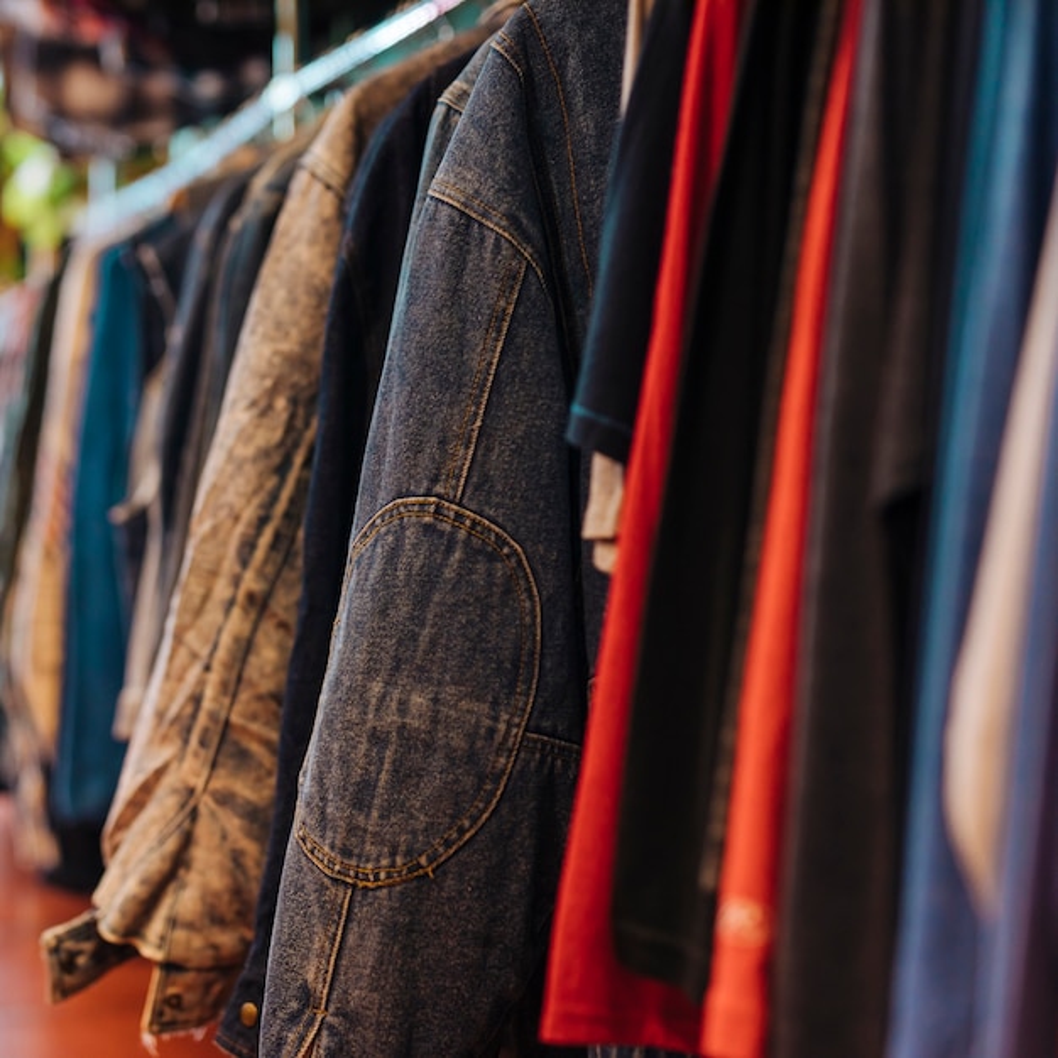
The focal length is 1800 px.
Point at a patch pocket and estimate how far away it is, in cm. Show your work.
Location: (418, 693)
Edges: (370, 886), (465, 511)
Apparent size = sqrt((465 - 370)**2 + (886 - 511)**2) = 387 px
Actual size ~ 21.1 cm
Distance = focal length * actual size / apparent size = 1800 * 21.1 / 387 = 98.1 cm
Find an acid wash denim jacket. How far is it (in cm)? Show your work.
Location: (225, 626)
Edges: (144, 1031), (360, 85)
Apparent size = sqrt((360 - 144)**2 + (1031 - 85)**2) = 970 px
Actual size ~ 62.8 cm
Distance = focal length * actual size / apparent size = 1800 * 62.8 / 970 = 116.5 cm
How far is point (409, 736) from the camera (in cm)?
98.1
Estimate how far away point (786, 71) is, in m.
0.880
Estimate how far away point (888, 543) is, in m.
0.820
